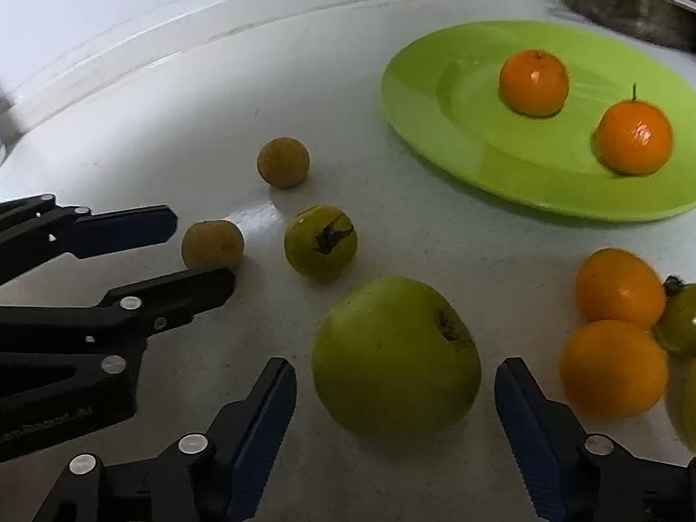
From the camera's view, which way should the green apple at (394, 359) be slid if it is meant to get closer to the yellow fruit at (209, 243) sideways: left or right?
left
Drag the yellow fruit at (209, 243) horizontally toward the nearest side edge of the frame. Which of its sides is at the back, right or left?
right
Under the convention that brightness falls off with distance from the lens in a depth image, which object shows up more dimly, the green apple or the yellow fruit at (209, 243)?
the yellow fruit
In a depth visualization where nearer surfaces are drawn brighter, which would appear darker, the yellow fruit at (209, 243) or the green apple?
the yellow fruit
